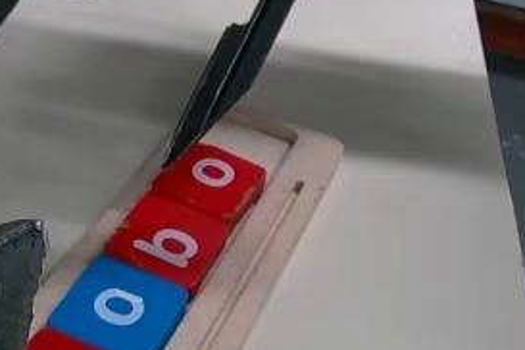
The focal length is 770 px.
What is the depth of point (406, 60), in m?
0.387
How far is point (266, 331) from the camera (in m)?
0.245
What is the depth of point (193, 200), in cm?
27.0
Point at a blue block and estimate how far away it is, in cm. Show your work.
Location: (124, 310)
Edge pixels: (75, 284), (170, 337)
Size in the image = sqrt((170 - 75)^2 + (337 - 284)^2) = 109 px
True size ≈ 3.4 cm
Depth = focal length * true size / size in the image = 770 * 3.4 / 109 = 24.0 cm
